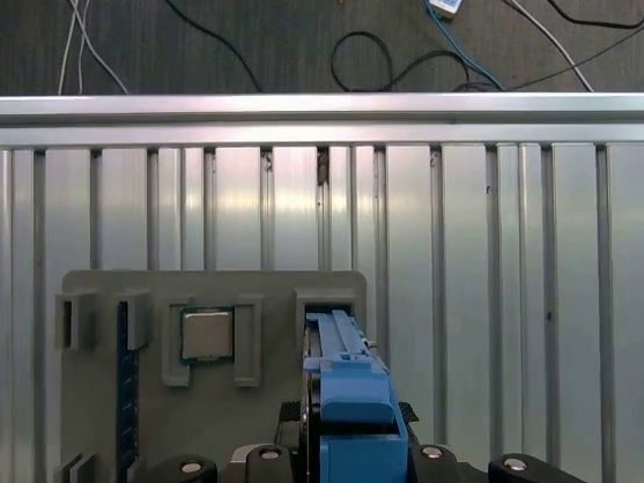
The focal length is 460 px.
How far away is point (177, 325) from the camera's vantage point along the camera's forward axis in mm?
299

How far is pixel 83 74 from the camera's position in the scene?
116.9 centimetres

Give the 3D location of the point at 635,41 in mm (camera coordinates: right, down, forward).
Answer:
(832, -533, 1228)

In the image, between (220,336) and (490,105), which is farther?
(490,105)

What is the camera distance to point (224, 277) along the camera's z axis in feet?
1.01

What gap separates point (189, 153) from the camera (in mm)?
321

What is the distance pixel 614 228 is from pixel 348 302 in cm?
20.2

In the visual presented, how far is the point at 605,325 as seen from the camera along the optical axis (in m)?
0.33

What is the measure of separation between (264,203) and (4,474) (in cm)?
26.1

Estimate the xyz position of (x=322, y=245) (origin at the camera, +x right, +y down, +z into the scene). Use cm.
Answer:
(0.0, 0.3, 32.3)

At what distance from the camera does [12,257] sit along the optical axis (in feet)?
1.03

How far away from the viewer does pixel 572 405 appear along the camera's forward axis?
1.063 feet

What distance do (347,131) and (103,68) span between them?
1091 millimetres

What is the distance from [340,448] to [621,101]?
0.34 metres

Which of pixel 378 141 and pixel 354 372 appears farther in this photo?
pixel 378 141

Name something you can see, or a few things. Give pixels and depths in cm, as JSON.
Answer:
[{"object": "small square chip", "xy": [207, 333], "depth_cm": 29.9}, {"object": "blue rail", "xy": [343, 414], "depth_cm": 11.9}]

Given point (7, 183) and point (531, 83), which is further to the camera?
point (531, 83)

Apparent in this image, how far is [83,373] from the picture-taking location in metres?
0.30
